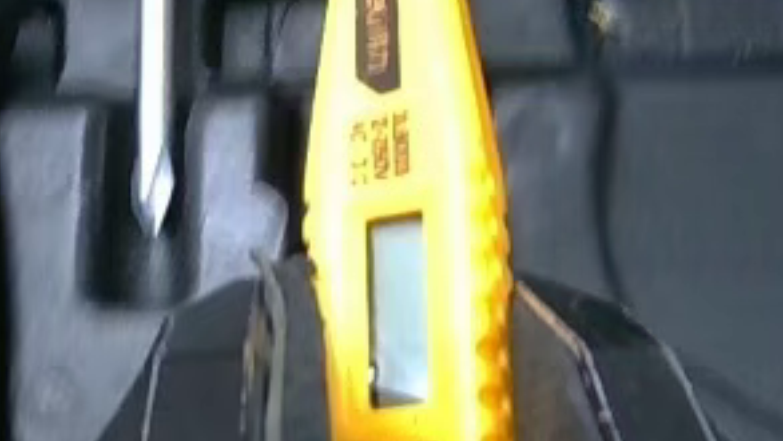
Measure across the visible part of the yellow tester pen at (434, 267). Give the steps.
Physical size ≈ 1.9 cm
Opposite edges: (310, 275), (508, 263)
Size in the image = sqrt((508 - 310)^2 + (275 - 263)^2) = 198 px
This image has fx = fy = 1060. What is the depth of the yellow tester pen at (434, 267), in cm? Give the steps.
Distance from the camera = focal length * physical size / size in the image = 1060 * 1.9 / 198 = 10.2 cm
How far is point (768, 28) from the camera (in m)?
0.130
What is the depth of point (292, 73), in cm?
13.4
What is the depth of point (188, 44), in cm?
13.3
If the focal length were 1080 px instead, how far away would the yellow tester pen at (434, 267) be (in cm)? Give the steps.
Distance from the camera = focal length * physical size / size in the image = 1080 * 1.9 / 198 = 10.4 cm
